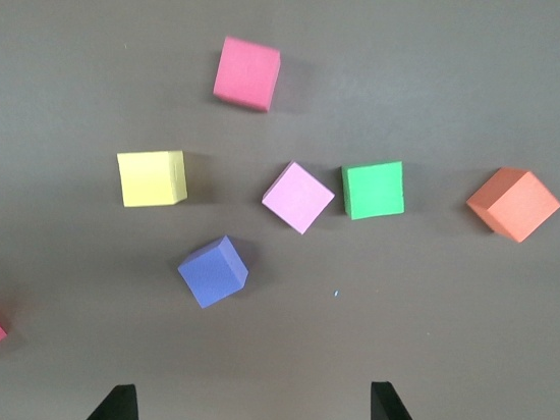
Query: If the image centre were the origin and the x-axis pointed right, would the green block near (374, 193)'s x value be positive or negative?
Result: Positive.
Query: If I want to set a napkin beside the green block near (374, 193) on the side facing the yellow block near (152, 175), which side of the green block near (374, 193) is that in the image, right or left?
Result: Left.
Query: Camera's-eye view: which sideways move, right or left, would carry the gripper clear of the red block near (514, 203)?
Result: Left.
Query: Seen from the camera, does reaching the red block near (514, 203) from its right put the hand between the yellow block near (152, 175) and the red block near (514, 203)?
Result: No.
